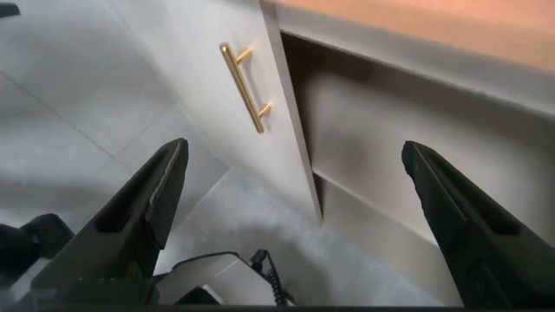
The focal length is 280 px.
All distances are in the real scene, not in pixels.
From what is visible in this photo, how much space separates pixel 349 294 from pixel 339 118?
0.497 metres

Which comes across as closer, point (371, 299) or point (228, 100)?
point (228, 100)

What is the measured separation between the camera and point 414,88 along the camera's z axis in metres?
0.570

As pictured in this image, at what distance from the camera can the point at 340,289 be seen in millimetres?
778

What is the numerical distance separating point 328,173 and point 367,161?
0.243 ft

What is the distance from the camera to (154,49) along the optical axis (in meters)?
0.564

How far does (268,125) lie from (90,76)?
39.7 centimetres

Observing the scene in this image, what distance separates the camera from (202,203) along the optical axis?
3.351 ft

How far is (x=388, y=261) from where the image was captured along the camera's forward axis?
663mm

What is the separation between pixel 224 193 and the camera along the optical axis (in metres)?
1.018

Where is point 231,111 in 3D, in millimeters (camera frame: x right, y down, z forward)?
(-82, -81, 527)

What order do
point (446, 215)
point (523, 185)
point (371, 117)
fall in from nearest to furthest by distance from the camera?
point (446, 215) < point (523, 185) < point (371, 117)

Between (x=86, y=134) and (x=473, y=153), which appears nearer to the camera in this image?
(x=473, y=153)

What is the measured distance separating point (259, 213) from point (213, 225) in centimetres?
16.6

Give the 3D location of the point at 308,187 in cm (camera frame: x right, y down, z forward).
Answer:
(6.5, 6.7, 57.4)

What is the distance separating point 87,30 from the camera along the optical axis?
20.84 inches

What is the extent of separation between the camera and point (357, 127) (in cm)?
55.8

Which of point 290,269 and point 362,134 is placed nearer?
point 362,134

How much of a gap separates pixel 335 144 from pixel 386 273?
0.449m

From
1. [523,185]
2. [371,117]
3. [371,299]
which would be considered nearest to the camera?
[523,185]

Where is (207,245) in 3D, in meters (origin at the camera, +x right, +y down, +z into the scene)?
(-0.228, 0.303, 0.941)

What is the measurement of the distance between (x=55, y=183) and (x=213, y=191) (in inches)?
19.39

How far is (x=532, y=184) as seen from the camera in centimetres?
42.5
